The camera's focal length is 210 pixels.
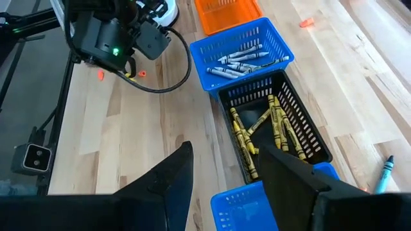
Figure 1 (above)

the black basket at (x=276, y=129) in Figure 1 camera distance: 32.8cm
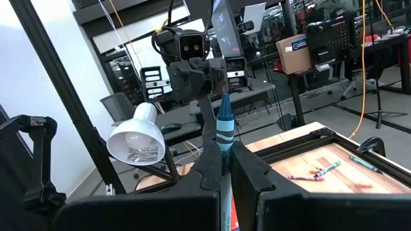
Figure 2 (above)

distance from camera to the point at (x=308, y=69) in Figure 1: 38.0cm
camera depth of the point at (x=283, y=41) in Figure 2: 217.4cm
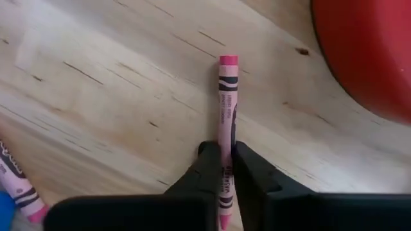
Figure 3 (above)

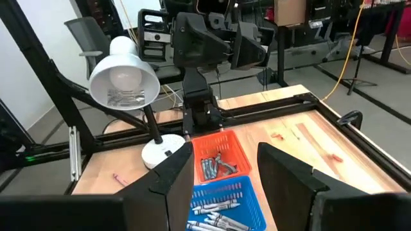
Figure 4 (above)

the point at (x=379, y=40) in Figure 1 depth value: 37.8cm
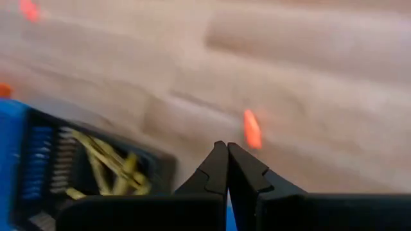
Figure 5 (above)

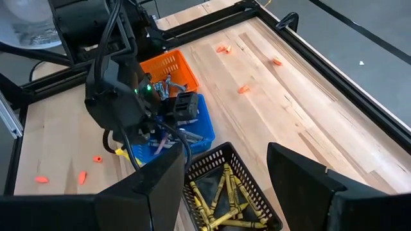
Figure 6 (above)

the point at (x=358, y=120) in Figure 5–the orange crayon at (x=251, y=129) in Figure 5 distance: 7.0cm
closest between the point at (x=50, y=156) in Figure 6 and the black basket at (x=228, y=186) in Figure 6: the black basket at (x=228, y=186) in Figure 6
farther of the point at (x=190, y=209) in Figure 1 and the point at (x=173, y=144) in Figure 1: the point at (x=173, y=144) in Figure 1
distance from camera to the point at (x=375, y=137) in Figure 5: 13.2cm
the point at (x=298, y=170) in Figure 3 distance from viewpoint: 10.0cm
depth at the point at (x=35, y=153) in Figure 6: 47.8cm
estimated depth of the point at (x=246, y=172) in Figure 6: 33.5cm
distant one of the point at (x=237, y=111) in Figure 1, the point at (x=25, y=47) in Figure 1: the point at (x=25, y=47) in Figure 1
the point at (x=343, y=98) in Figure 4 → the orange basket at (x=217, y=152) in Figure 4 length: 215.2cm
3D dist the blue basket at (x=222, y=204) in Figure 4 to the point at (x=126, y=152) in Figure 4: 35.4cm
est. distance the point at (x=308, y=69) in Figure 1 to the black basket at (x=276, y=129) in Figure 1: 14.0cm
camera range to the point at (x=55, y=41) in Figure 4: 253.3cm
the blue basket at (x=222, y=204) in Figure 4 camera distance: 42.2cm
